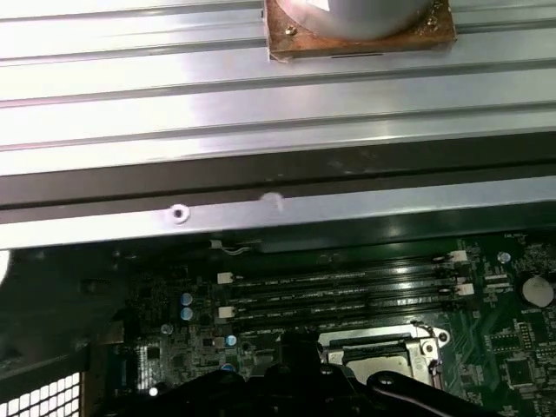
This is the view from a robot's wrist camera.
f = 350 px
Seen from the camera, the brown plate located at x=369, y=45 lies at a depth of 28.6 centimeters.
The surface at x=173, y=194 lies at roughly 8.7 centimeters from the camera.
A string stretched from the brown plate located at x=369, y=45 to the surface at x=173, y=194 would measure 26.2 centimeters.
